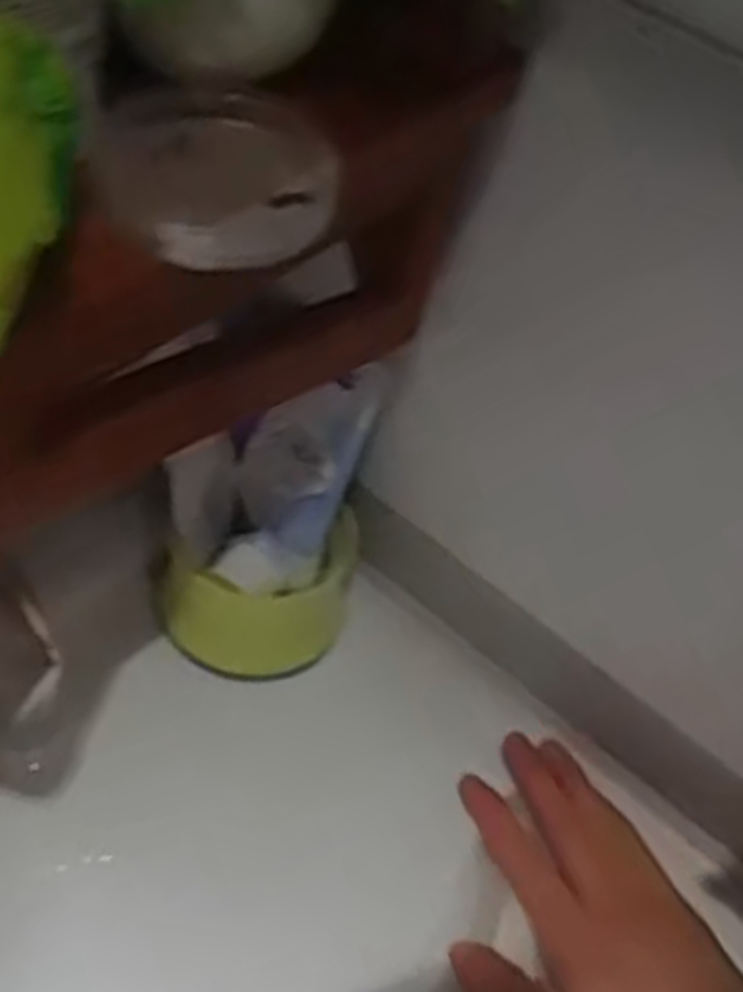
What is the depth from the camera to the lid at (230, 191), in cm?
38.2
